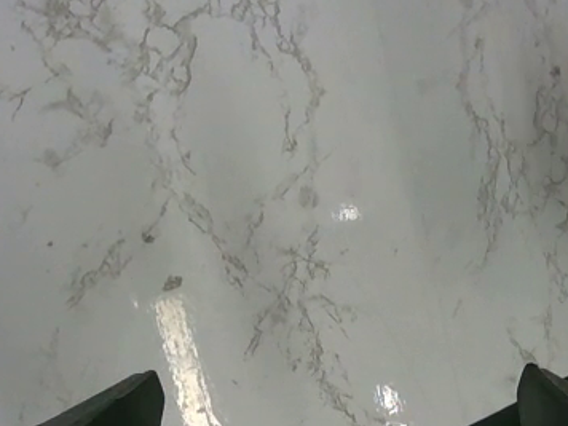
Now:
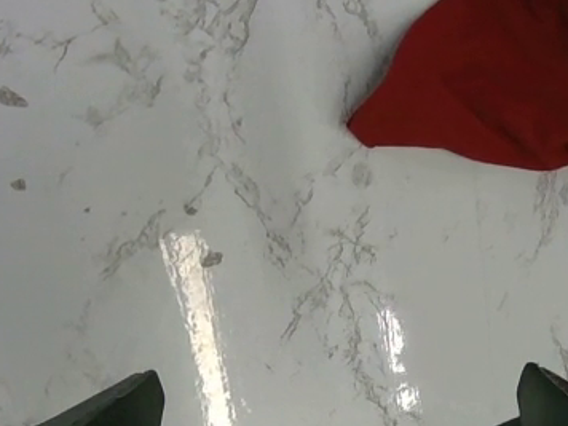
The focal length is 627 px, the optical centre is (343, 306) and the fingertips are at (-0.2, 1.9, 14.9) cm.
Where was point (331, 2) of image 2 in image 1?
[265, 43]
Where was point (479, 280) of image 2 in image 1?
[432, 288]
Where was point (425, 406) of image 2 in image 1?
[391, 411]
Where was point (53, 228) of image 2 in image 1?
[19, 263]
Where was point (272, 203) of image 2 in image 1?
[225, 228]
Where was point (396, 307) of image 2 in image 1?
[354, 318]
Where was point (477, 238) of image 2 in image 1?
[426, 249]
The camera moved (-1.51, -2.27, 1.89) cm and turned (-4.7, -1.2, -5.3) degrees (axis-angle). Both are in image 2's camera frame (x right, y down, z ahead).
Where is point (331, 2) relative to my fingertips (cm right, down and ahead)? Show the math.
Same point in image 1: (265, 43)
Lens distortion: small
Without the rotation = (265, 43) rotated by (4.7, 1.2, 5.3) degrees = (303, -25)
Disparity in x = 303 - 331 = -28 px
Pixels from centre = 303 - 343 = -40 px
Depth = (focal length * move right - pixels from centre * move ahead) / disparity = (627 * (-1.51) - (-40) * 1.89) / (-28) = (-946.77 - (-75.6)) / (-28) = -871.17 / (-28) = 31.1 cm
Right of the camera = (x - centre x) * depth / focal length = (331 - 343) * 31.1 / 627 = -0.6 cm
Down from the camera = (y - centre y) * depth / focal length = (2 - 306) * 31.1 / 627 = -15.1 cm
Offset = (right, down, depth) - fingertips = (-0.6, -15.1, 31.1) - (-0.2, 1.9, 14.9) = (-0.4, -17.0, 16.2) cm
Between the fingers? no
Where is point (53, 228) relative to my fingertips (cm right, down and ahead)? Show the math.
Same point in image 1: (19, 263)
Lens distortion: small
Without the rotation = (19, 263) rotated by (4.7, 1.2, 5.3) degrees = (40, 182)
Disparity in y = 182 - 228 = -46 px
Pixels from centre = 182 - 306 = -124 px
Depth = (focal length * move down - pixels from centre * move ahead) / disparity = (627 * (-2.27) - (-124) * 1.89) / (-46) = (-1423.29 - (-234.36)) / (-46) = -1188.93 / (-46) = 25.8 cm
Right of the camera = (x - centre x) * depth / focal length = (53 - 343) * 25.8 / 627 = -11.9 cm
Down from the camera = (y - centre y) * depth / focal length = (228 - 306) * 25.8 / 627 = -3.2 cm
Offset = (right, down, depth) - fingertips = (-11.9, -3.2, 25.8) - (-0.2, 1.9, 14.9) = (-11.7, -5.1, 10.9) cm
Between the fingers? no
